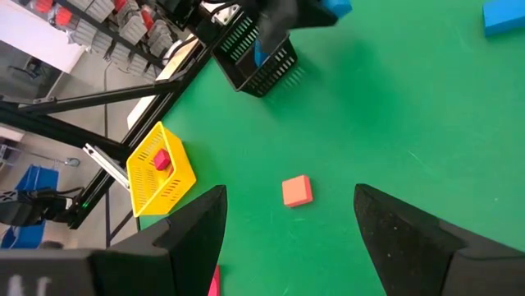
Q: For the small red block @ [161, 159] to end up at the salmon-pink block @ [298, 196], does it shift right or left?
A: right
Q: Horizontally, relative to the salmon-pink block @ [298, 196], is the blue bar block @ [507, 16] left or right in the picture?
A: right
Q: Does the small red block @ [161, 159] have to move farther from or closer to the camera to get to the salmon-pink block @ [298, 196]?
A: closer
